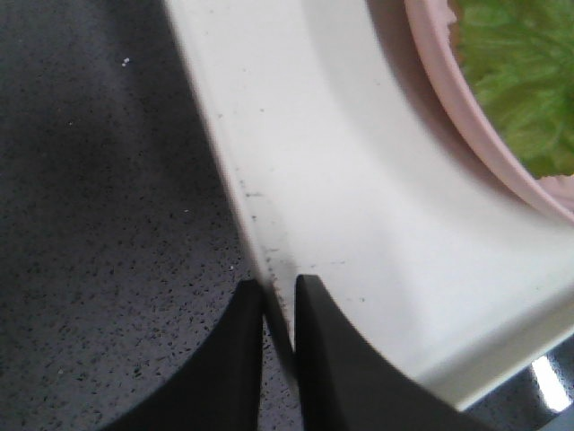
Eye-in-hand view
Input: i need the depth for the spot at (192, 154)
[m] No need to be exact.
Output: approximately 0.27 meters
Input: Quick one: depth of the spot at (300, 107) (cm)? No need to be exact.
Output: approximately 14 centimeters
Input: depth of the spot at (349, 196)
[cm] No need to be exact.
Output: approximately 15 centimeters
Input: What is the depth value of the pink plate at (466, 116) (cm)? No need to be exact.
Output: approximately 15 centimeters
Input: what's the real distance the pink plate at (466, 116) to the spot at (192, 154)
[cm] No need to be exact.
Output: approximately 17 centimeters
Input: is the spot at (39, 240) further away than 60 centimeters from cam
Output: no
